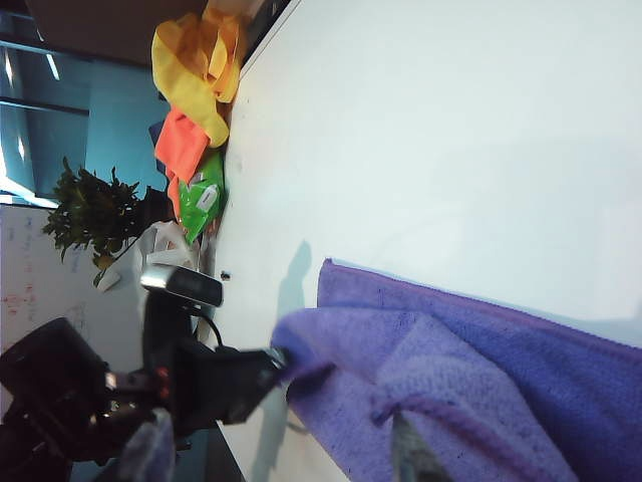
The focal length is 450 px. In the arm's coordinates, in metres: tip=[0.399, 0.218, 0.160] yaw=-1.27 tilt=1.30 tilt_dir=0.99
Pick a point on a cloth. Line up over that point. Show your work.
Cloth: pixel (578, 379)
Going straight down, the gripper lands at: (639, 412)
Offset right in the picture ≈ -0.020 m
Offset up in the picture ≈ 0.010 m
Picture right, in the arm's axes = (cos(yaw), sin(yaw)) = (cos(-1.27), sin(-1.27)) = (0.296, -0.955)
Picture up, in the arm's axes = (-sin(yaw), cos(yaw)) = (0.955, 0.296)
Move = offset right · picture right + offset up · picture up = -0.020 · (0.296, -0.955) + 0.010 · (0.955, 0.296) = (0.004, 0.022) m
Target = tip + move = (0.399, 0.218) + (0.004, 0.022) = (0.403, 0.240) m
Distance to move = √(0.004² + 0.022²) = 0.022 m
Lined up to begin with (within 0.02 m)? 0.022 ≥ 0.02, so no
